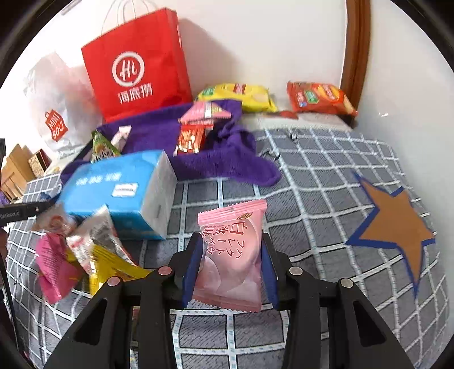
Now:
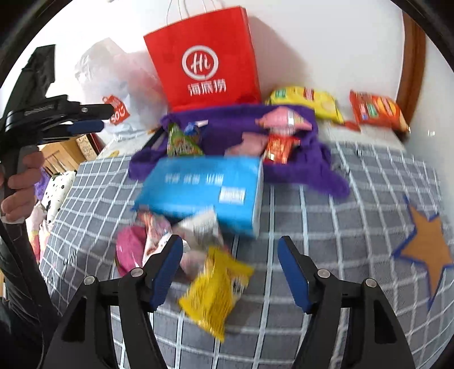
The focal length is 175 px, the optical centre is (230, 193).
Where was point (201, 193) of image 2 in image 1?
[100, 191]
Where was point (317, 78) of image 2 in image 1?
[251, 73]
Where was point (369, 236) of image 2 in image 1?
[310, 223]
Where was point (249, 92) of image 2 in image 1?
[175, 94]
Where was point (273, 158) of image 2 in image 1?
[185, 150]
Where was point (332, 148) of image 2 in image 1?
[262, 136]
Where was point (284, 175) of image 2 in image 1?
[195, 165]
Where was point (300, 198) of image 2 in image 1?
[217, 190]
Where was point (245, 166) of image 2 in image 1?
[143, 159]
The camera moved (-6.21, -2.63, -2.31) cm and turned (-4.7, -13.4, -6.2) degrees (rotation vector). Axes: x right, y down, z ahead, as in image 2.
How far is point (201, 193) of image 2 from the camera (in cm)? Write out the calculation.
In image 1: (100, 191)
Lens distortion: too large to triangulate
Depth: about 18.9 cm
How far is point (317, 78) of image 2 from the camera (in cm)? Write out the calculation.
In image 1: (251, 73)
Lens distortion: too large to triangulate
Depth: about 35.9 cm
